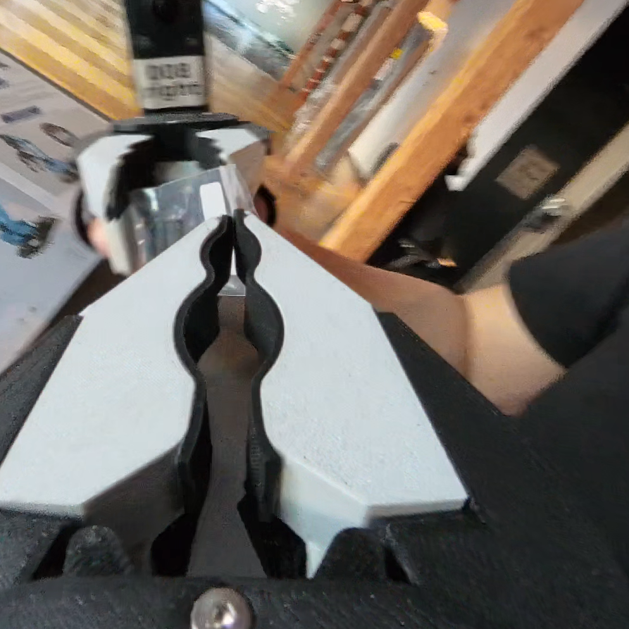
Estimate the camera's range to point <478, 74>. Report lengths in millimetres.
2233
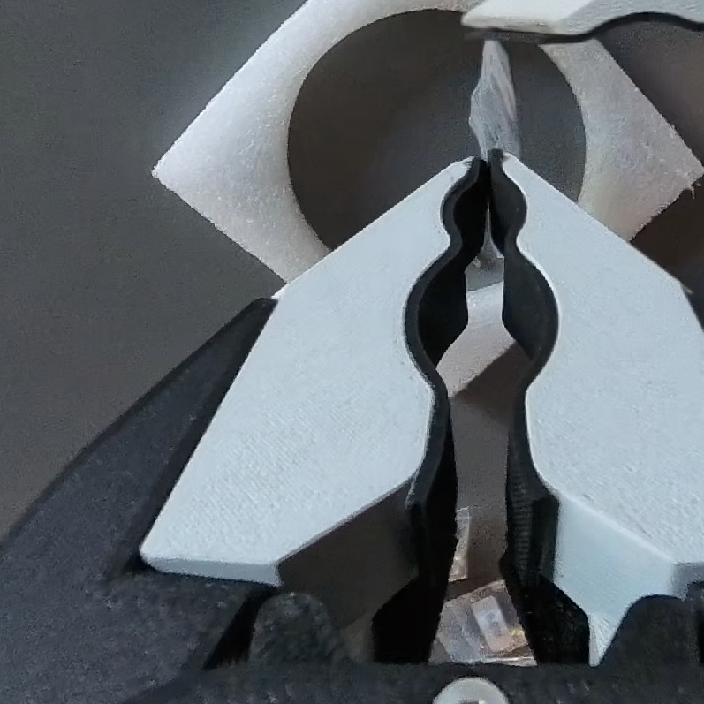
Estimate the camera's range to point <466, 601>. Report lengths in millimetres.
304
